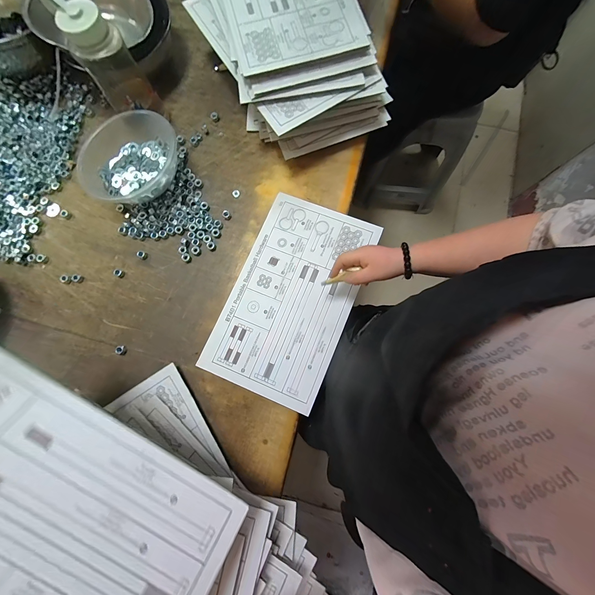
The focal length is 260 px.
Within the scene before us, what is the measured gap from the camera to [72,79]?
24.83 inches

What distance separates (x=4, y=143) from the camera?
0.555 m

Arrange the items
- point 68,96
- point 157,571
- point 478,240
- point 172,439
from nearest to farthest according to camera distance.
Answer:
1. point 157,571
2. point 478,240
3. point 172,439
4. point 68,96

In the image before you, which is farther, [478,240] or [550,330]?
[478,240]

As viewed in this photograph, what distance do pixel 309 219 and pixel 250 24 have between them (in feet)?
1.178

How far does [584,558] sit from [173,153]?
65.8 cm

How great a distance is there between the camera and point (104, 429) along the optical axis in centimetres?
28.9

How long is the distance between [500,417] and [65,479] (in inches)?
15.21

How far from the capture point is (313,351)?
48.7 cm

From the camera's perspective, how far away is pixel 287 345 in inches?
19.27

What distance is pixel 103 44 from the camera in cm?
44.4

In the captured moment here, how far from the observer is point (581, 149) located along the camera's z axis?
100.7 cm

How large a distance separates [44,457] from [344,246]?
1.653 feet

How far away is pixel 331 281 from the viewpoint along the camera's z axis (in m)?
0.439

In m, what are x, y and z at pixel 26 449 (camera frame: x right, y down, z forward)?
(-0.275, 0.154, 0.268)

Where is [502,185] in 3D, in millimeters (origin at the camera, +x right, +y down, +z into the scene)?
(1056, -575, 1360)

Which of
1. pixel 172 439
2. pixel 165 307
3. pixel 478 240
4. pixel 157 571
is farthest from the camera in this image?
pixel 165 307

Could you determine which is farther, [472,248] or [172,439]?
[172,439]

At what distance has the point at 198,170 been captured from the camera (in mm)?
570

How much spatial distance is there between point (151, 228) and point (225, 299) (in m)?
0.212

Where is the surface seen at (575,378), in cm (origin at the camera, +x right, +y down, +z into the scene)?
(13.6, 4.0, 12.9)

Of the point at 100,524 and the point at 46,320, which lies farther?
the point at 46,320

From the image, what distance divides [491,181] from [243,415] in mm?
1634
